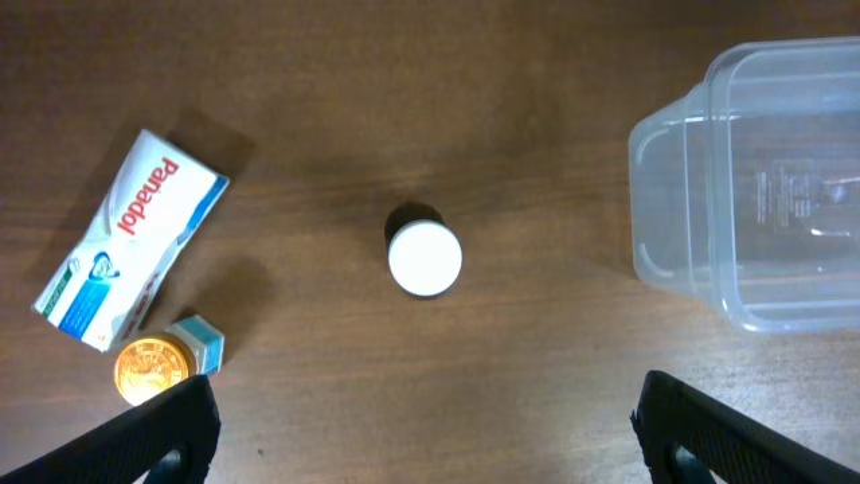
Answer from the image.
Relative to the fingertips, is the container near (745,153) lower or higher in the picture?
higher

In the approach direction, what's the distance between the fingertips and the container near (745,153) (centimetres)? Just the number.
22.7

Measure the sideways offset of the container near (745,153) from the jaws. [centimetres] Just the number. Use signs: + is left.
-21.8

